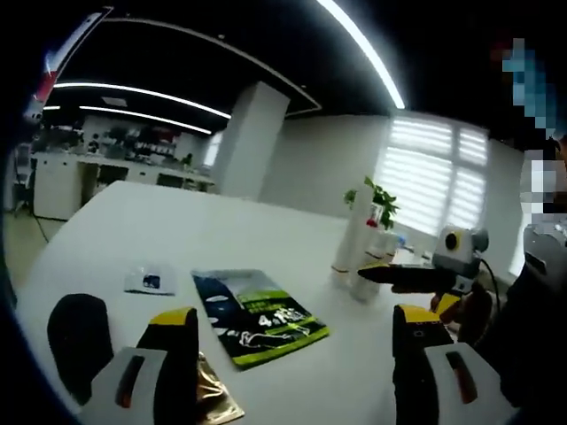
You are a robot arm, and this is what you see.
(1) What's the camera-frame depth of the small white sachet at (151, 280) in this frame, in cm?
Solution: About 17.4 cm from the camera.
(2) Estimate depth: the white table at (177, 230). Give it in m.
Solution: 0.355 m from the camera.
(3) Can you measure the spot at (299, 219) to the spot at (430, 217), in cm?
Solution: Looks like 206.2 cm.
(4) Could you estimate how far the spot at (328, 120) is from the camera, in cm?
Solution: That's 320.0 cm.
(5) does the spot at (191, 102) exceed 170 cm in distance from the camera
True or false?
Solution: true
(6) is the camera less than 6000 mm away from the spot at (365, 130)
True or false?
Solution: true
